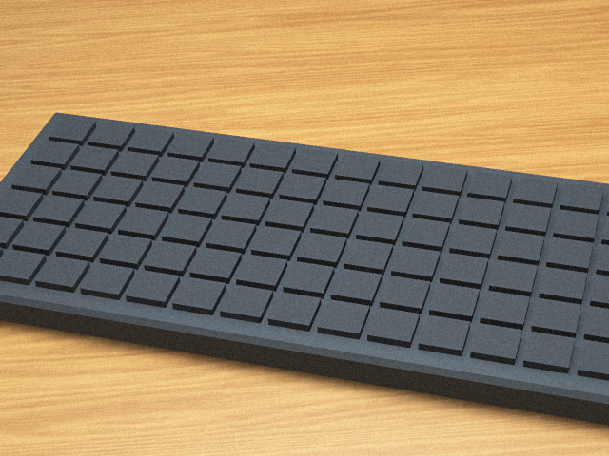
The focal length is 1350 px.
How far is the keyboard at <314, 261> from where the picture was taken?
1. 0.16 meters
2. 0.23 meters
3. 0.35 meters
4. 0.53 meters
4. 0.53 meters

Depth of the surface at <249, 322> from the viewer?
1. 1.03 meters
2. 0.35 meters
3. 0.72 meters
4. 0.50 meters
4. 0.50 meters

Find the distance between the keyboard at <314, 261> and the surface at <364, 188>.
1. 0.26 meters
2. 0.15 meters
3. 0.09 meters
4. 0.05 meters
4. 0.05 meters

Not the pixel distance, the real one: how far is the surface at <463, 395> from the surface at <59, 196>?
1. 0.77 meters
2. 0.20 meters
3. 0.39 meters
4. 0.10 meters
2. 0.20 meters

Depth estimate for the surface at <603, 105>, please.
1. 0.30 meters
2. 0.64 meters
2. 0.64 meters

How far back from the lens is the surface at <364, 188>?
1. 0.56 meters
2. 0.39 meters
3. 0.82 meters
4. 1.20 meters
1. 0.56 meters

How far from the camera would you say the surface at <463, 395> is?
1. 0.48 meters
2. 0.26 meters
3. 1.62 meters
4. 0.88 meters
1. 0.48 meters

